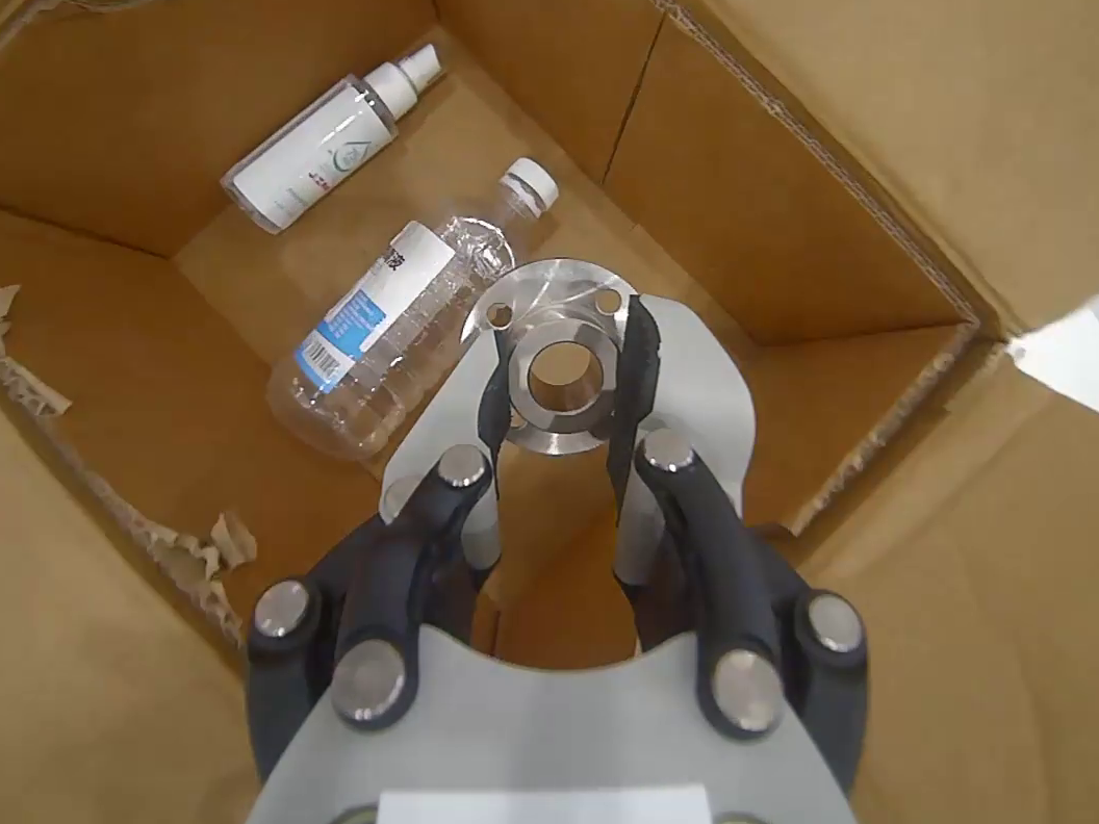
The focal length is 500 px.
1. Taking depth into account, what's the distance between the metal flange near column 544, row 290 and the open box near column 755, row 175?
4 in
2. Need the spray bottle's length.
A) 8 in B) 5 in
B
3. Which object, the spray bottle or the metal flange, has more distance to the camera?
A) the spray bottle B) the metal flange
A
